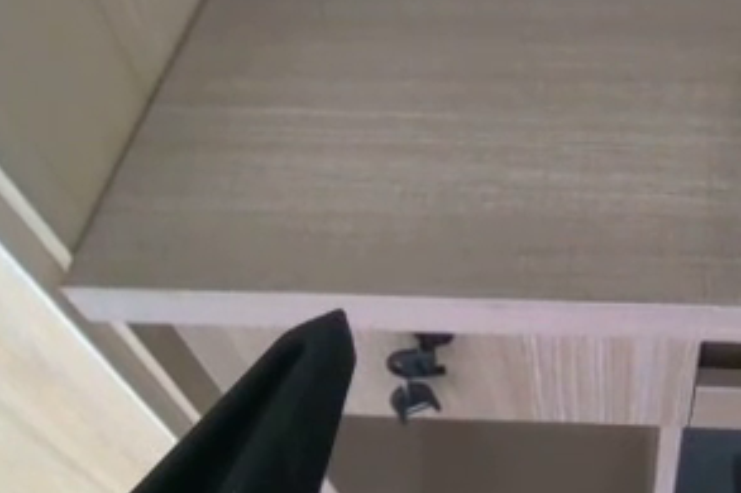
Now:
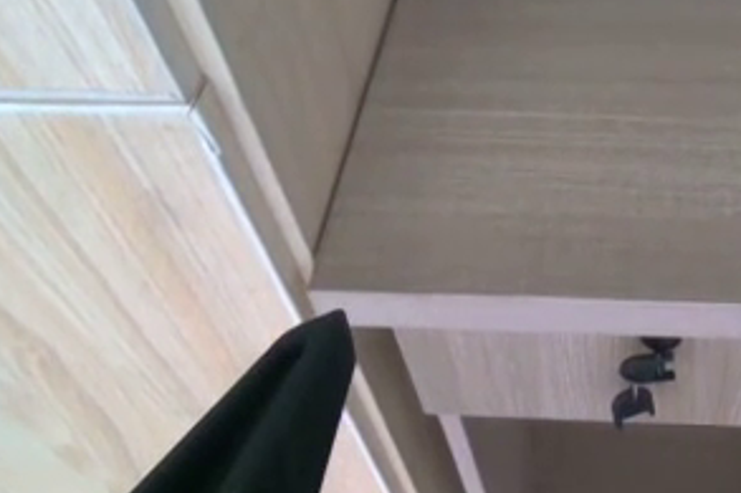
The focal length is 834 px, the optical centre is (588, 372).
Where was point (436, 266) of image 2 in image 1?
[190, 263]
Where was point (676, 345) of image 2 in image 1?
[449, 340]
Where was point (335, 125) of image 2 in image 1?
[105, 123]
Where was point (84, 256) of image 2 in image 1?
out of view
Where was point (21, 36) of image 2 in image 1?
out of view
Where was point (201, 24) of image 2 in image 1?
out of view
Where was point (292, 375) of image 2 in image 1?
on the gripper
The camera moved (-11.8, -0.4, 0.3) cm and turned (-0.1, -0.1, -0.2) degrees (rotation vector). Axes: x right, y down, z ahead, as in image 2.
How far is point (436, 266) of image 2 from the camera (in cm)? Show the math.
Match in image 1: (190, 263)
Lens distortion: small
Corrected for the turn = (190, 263) rotated by (0.1, 0.1, 0.2) degrees = (192, 260)
Shift in x = 192 - 436 = -244 px
Pixels from centre = 192 - 588 = -396 px
Depth = (focal length * move right - pixels from centre * move ahead) / shift = (834 * (-11.8) - (-396) * 0.3) / (-244) = (-9841.2 - (-118.8)) / (-244) = -9722.4 / (-244) = 39.8 cm
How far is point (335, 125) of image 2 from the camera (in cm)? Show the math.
Match in image 1: (105, 123)
Lens distortion: small
Corrected for the turn = (105, 123) rotated by (0.1, 0.1, 0.2) degrees = (108, 120)
Shift in x = 108 - 335 = -227 px
Pixels from centre = 108 - 588 = -480 px
Depth = (focal length * move right - pixels from centre * move ahead) / shift = (834 * (-11.8) - (-480) * 0.3) / (-227) = (-9841.2 - (-144)) / (-227) = -9697.2 / (-227) = 42.7 cm
